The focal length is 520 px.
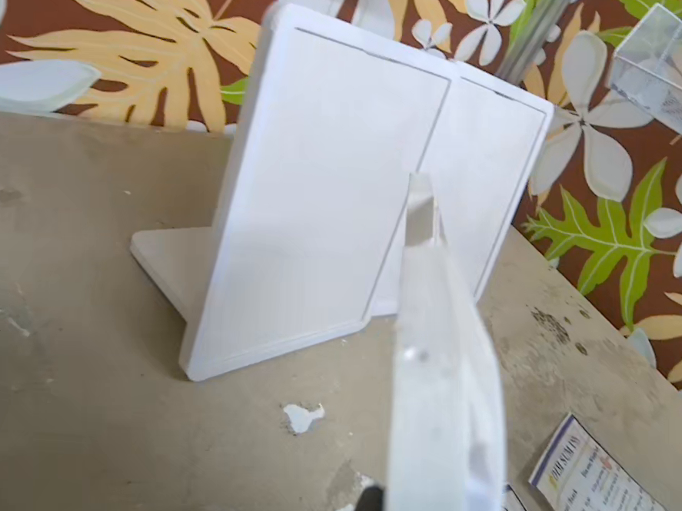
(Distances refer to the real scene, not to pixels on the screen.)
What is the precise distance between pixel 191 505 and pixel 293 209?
158 mm

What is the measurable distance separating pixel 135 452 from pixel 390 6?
55.5cm

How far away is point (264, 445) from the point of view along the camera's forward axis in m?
0.334

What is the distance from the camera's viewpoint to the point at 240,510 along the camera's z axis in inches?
11.75

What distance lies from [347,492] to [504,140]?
31.1cm

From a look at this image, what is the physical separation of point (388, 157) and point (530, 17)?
612mm

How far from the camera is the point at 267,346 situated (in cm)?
37.7

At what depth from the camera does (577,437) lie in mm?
472

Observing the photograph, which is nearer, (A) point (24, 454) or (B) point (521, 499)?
(A) point (24, 454)

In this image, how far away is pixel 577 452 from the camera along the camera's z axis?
1.488ft

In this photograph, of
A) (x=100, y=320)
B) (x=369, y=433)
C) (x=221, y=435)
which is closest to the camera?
(x=221, y=435)

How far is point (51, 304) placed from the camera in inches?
13.63

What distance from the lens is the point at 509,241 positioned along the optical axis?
76.2 centimetres

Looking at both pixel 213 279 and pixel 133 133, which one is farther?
pixel 133 133

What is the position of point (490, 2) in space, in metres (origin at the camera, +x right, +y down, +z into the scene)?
(0.229, -0.359, 0.736)

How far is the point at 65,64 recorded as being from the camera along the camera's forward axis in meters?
0.506

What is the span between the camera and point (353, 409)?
38.5 centimetres

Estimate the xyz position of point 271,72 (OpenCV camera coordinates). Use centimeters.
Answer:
(-3.3, -8.6, 26.3)

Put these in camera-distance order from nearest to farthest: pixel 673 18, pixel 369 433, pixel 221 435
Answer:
1. pixel 221 435
2. pixel 369 433
3. pixel 673 18

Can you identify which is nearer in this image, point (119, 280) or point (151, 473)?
point (151, 473)

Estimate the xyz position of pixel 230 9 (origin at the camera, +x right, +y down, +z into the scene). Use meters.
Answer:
(-0.110, -0.239, 0.545)

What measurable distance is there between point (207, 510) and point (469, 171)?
315 millimetres

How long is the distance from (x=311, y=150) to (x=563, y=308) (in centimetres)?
49.8
